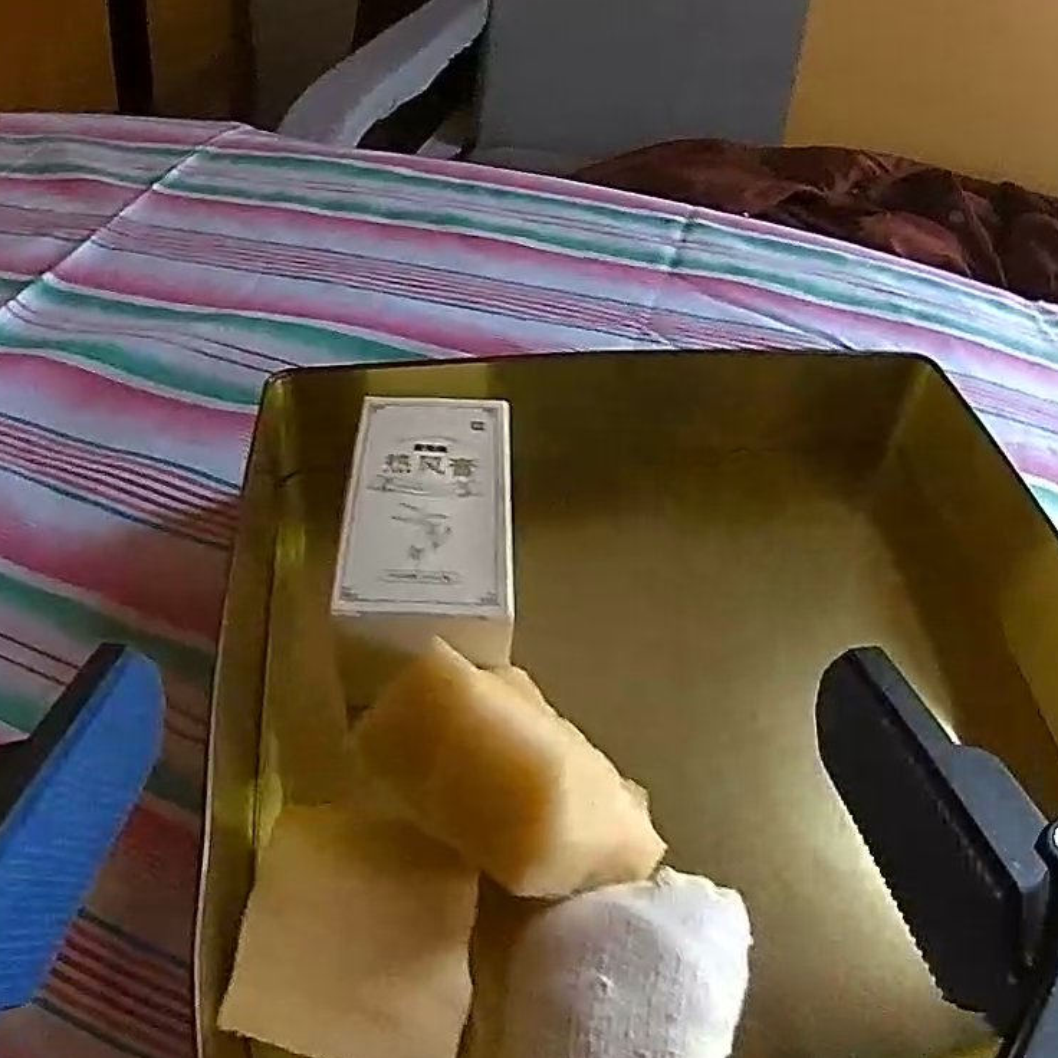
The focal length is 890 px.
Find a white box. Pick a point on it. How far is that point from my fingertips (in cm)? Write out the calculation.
Where the fingertips would meet: at (484, 635), depth: about 13.1 cm
White box: at (424, 505), depth: about 27.2 cm
Ahead = object depth - fingertip depth = 27.2 - 13.1 = 14.1 cm
Right of the fingertips: about -1.9 cm
Down from the fingertips: about -0.4 cm
Straight-line distance = sqrt(ahead^2 + right^2 + down^2) = sqrt(14.1^2 + (-1.9)^2 + (-0.4)^2) = 14.2 cm
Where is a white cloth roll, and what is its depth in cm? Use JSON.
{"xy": [623, 1009], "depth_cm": 15.6}
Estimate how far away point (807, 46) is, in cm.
91.0
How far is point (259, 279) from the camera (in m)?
0.462
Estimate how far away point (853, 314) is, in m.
0.462
